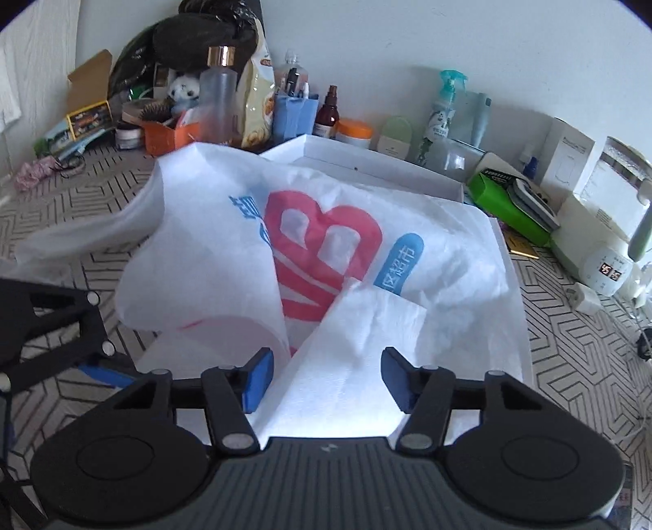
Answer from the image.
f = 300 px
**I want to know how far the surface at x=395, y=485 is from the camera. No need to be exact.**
~4 cm

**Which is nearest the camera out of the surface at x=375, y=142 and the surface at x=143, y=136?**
the surface at x=143, y=136

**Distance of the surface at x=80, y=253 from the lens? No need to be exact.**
~24 cm

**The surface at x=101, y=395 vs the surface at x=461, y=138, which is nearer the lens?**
the surface at x=101, y=395

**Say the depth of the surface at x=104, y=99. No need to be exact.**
~40 cm

